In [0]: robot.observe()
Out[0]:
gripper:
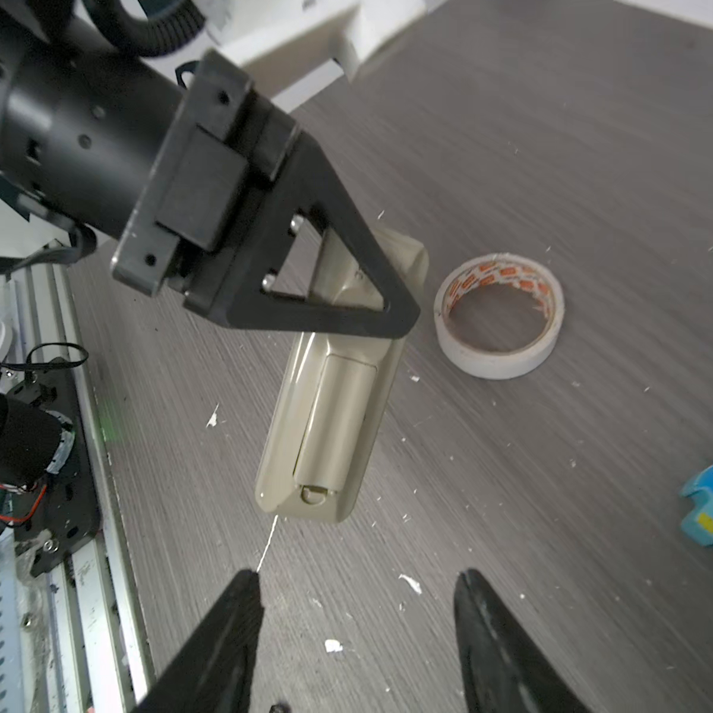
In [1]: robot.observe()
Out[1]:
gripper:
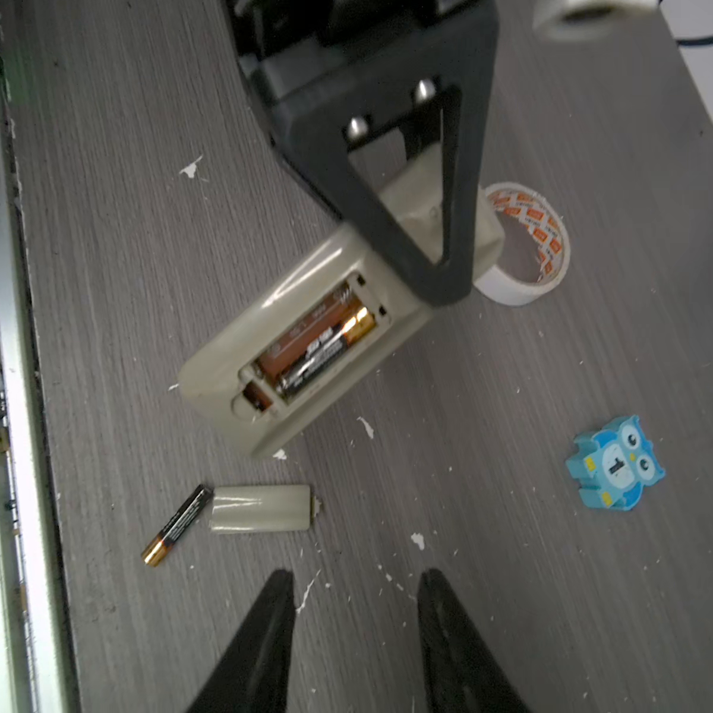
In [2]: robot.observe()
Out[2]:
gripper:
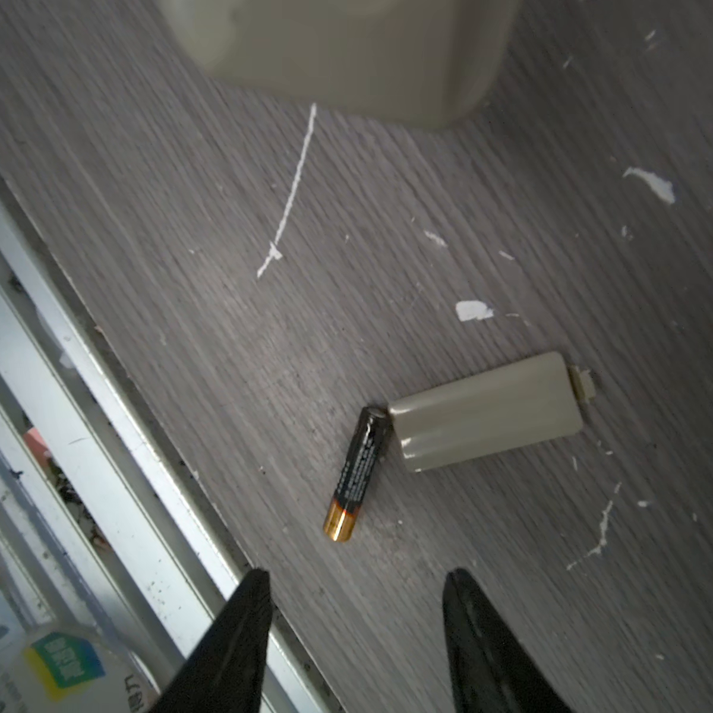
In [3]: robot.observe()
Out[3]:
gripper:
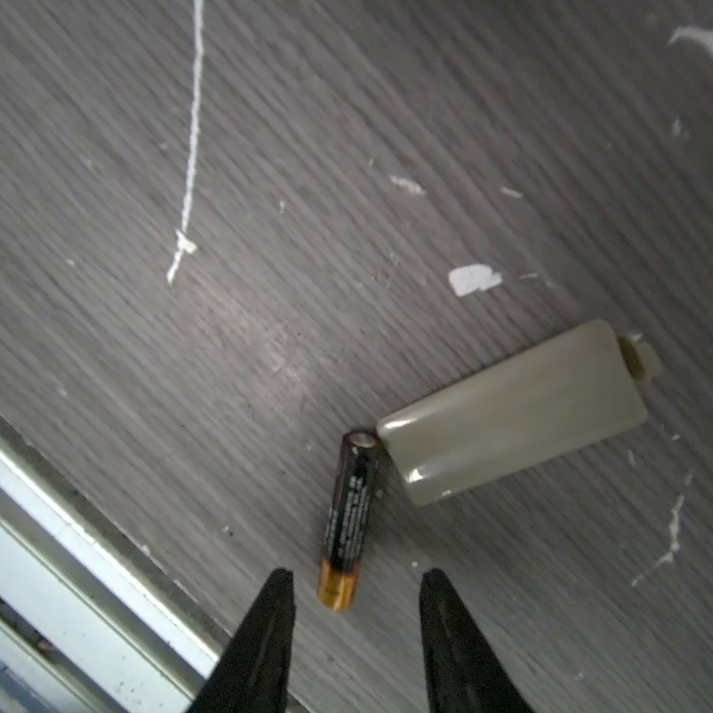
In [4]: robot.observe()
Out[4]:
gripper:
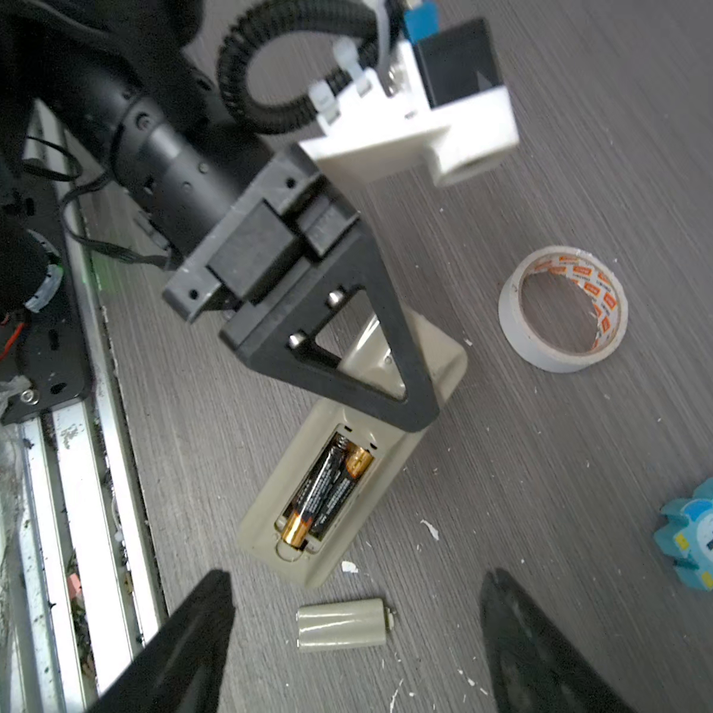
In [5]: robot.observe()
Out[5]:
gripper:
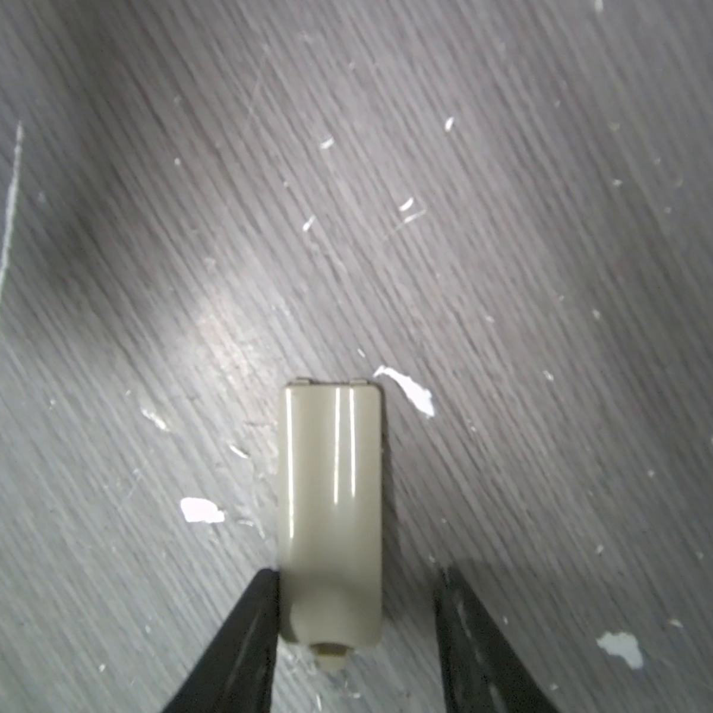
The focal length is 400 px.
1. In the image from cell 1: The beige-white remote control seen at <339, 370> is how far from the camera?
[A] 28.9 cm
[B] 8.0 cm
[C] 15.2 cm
[C] 15.2 cm
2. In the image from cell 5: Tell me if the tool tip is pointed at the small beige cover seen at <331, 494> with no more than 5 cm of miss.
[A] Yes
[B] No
[A] Yes
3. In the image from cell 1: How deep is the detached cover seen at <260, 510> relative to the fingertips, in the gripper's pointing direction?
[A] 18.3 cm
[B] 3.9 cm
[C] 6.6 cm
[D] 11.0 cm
[D] 11.0 cm
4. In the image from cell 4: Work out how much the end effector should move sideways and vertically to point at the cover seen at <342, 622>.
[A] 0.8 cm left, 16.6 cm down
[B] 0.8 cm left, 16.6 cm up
[A] 0.8 cm left, 16.6 cm down
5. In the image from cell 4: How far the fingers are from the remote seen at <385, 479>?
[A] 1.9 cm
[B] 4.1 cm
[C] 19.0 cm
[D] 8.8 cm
[D] 8.8 cm
